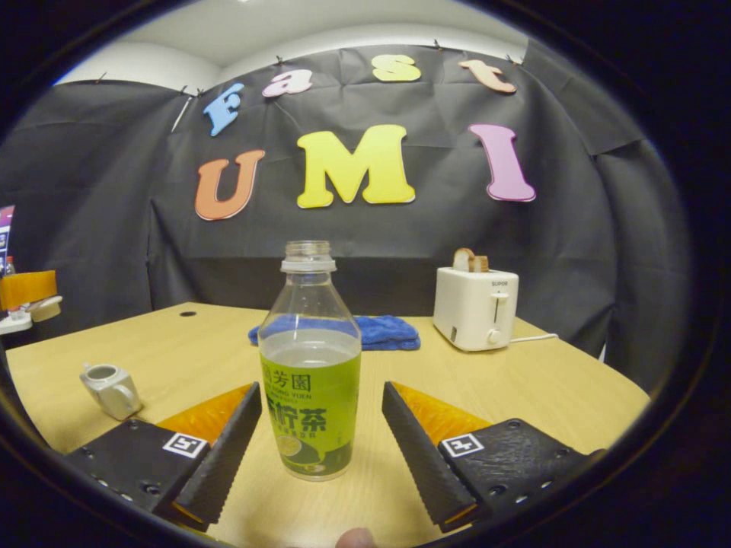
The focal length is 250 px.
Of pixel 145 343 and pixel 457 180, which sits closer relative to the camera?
pixel 145 343

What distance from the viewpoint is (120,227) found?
67.9 cm

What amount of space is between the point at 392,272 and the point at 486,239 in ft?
0.960

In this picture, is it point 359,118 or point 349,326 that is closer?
point 349,326

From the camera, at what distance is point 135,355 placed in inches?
10.93

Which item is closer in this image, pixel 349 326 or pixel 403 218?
pixel 349 326

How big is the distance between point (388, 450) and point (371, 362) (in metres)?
0.223

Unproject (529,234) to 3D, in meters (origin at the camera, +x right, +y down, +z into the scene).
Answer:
(0.483, -0.128, 0.584)

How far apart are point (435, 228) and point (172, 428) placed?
68.7 centimetres

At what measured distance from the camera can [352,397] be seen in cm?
13.0

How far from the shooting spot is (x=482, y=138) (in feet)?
1.925

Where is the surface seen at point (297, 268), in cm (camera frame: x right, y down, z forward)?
(-3.8, -0.4, 13.5)

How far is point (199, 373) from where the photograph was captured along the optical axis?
0.923 feet

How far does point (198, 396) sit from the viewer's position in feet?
0.720

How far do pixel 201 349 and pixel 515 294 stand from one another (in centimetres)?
60.9

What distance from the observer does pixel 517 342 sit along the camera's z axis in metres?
0.447

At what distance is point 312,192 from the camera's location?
0.721 m
